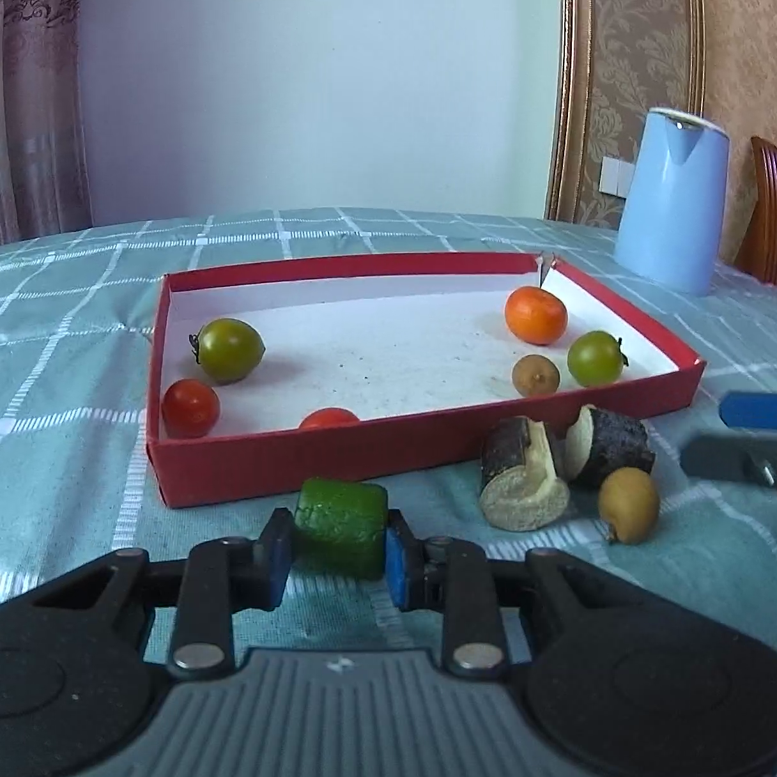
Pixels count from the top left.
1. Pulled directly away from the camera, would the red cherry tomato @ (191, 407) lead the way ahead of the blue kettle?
No
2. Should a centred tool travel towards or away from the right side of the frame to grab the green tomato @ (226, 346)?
Away from
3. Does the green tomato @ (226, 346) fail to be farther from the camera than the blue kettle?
Yes
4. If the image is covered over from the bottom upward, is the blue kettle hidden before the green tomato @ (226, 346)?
No
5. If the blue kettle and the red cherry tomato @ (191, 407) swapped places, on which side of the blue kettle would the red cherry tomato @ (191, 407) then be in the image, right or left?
Right
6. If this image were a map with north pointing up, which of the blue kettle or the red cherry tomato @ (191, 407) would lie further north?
The blue kettle
